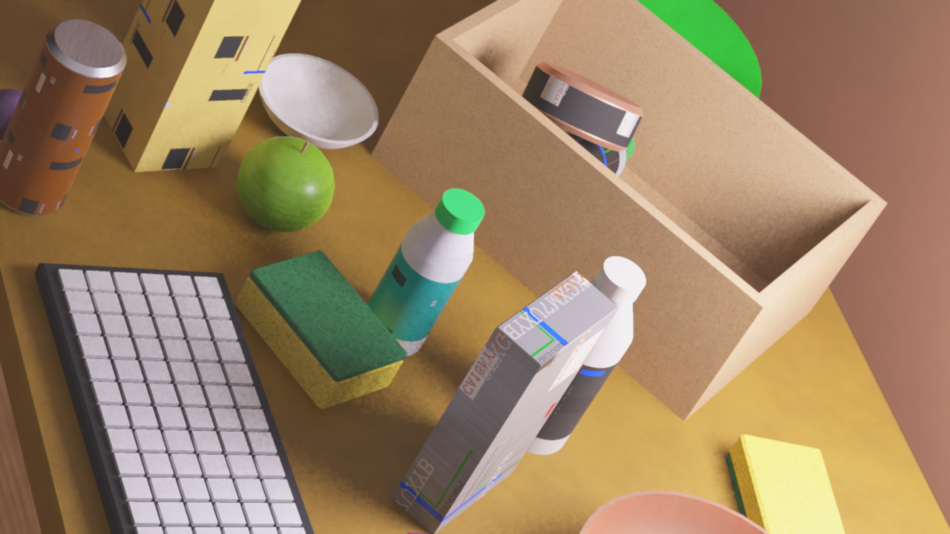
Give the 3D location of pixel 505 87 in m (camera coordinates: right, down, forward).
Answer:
(0.021, -0.125, 1.922)

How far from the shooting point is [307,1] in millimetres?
2106

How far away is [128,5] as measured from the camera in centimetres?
201.1

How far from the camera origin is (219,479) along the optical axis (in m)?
1.69

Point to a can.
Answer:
(58, 115)

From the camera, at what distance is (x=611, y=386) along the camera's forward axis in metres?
1.94

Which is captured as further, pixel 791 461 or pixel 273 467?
pixel 791 461

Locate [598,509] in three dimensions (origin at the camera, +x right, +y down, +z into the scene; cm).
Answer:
(7.9, 15.5, 175.5)

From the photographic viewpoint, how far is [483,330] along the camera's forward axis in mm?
1921

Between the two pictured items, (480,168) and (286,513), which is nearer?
(286,513)

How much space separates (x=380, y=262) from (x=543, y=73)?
0.593 feet

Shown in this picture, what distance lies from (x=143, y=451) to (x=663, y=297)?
413mm

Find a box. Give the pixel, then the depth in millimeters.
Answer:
[504, 401], 1683 millimeters

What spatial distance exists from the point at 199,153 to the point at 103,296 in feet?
0.58

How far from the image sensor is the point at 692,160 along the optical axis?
2088 millimetres

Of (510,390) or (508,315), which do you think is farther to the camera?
(508,315)

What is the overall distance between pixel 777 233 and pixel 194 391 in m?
0.54

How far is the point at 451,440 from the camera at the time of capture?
5.639 ft

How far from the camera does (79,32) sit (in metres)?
1.75
